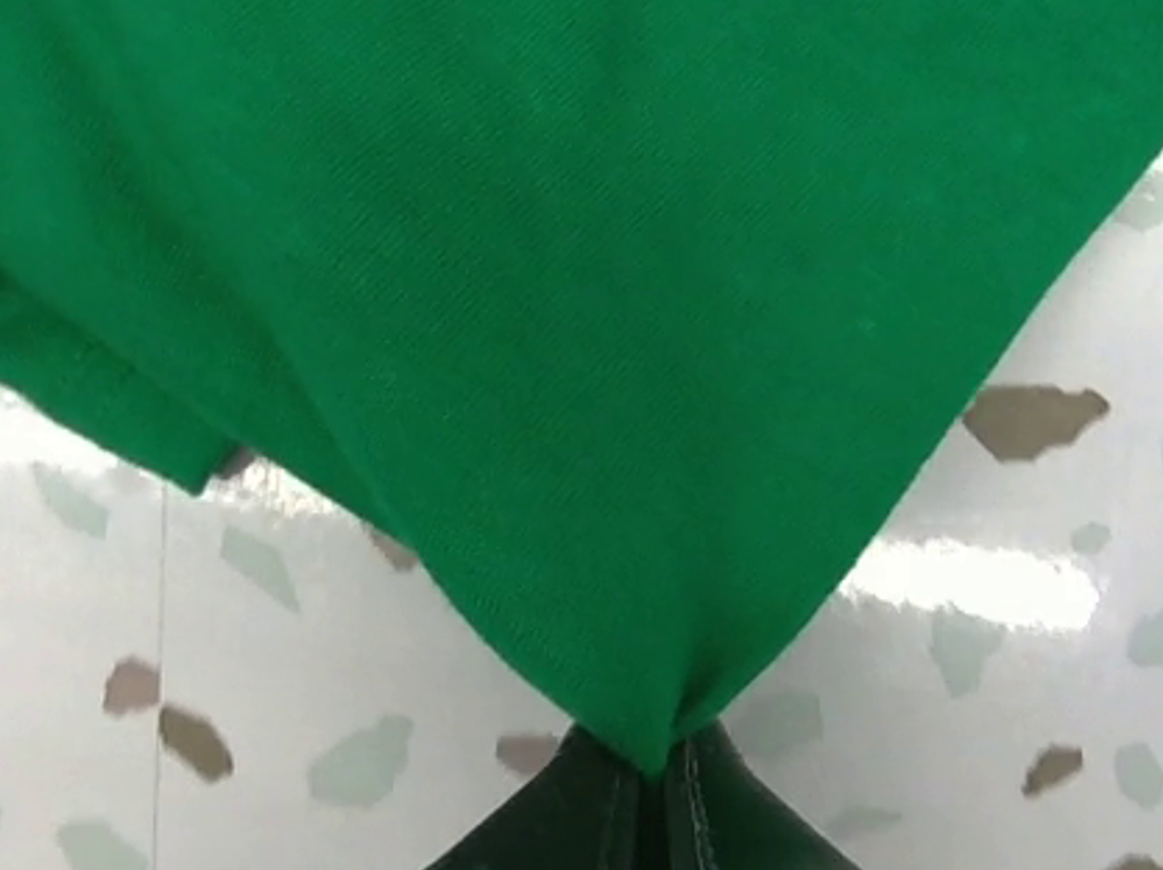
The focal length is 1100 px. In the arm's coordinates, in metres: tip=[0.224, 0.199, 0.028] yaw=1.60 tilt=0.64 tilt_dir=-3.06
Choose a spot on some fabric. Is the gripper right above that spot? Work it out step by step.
Fabric: pixel (601, 230)
Going straight down, the gripper lands at: (658, 677)
Offset right in the image ≈ -0.006 m
Offset up in the image ≈ 0.063 m
Image right, in the arm's axes = (cos(yaw), sin(yaw)) = (cos(1.60), sin(1.60)) = (-0.029, 1.000)
Image up, in the arm's axes = (-sin(yaw), cos(yaw)) = (-1.000, -0.029)
Move = offset right × image right + offset up × image up = -0.006 × (-0.029, 1.000) + 0.063 × (-1.000, -0.029) = (-0.063, -0.008) m
New position = tip + move = (0.224, 0.199) + (-0.063, -0.008) = (0.161, 0.191) m
Length of the move = √((-0.063)² + (-0.008)²) = 0.064 m
Lined up (within 0.02 m)? 0.064 ≥ 0.02, so no
